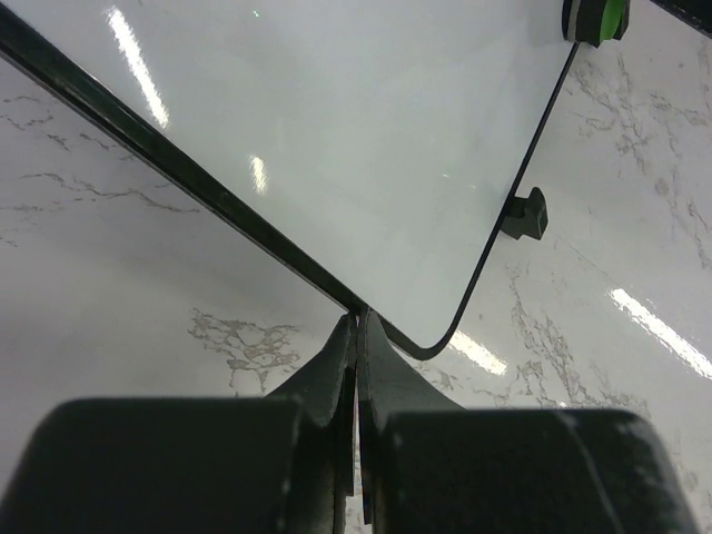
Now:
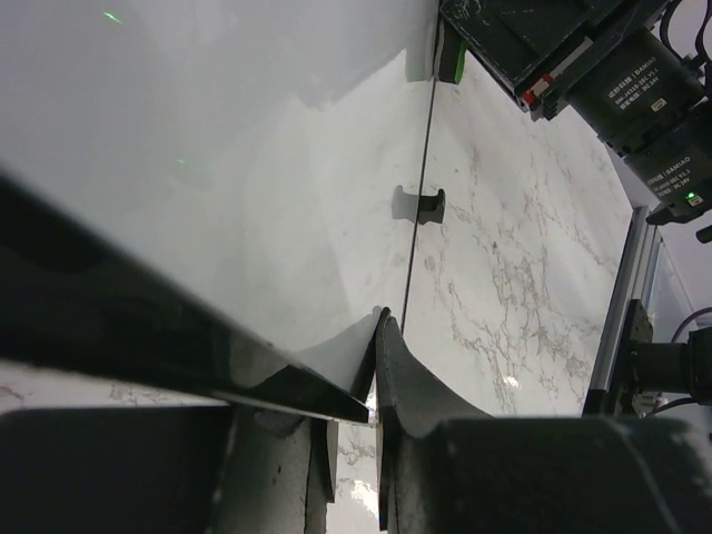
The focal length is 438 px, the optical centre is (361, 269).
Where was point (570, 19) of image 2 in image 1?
out of view
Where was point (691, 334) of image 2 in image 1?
out of view
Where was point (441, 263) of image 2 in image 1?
[675, 183]
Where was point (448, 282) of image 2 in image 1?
[688, 203]
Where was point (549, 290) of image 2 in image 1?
out of view
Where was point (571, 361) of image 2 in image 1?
out of view
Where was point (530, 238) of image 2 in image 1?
out of view
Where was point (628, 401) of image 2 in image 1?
out of view
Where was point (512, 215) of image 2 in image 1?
out of view
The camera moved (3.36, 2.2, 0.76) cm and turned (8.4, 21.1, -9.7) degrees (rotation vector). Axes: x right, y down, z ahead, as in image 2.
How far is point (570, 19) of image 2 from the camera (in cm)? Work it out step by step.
Match in image 1: out of view, so can't triangulate
Depth ≈ 25.9 cm
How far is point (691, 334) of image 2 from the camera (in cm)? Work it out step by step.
Match in image 1: out of view, so can't triangulate
Depth ≈ 52.5 cm
